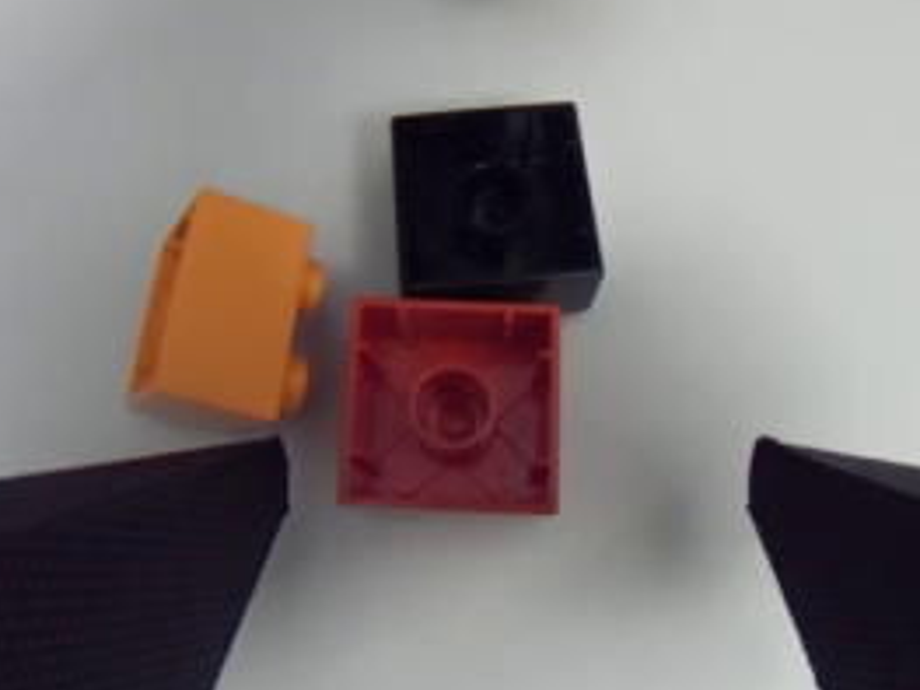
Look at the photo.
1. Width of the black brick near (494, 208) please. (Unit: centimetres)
Probably around 3.2 cm.
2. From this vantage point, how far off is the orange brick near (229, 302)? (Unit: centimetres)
10.9 cm, roughly.
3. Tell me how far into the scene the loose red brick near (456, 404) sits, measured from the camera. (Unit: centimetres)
Estimated at 11.9 cm.
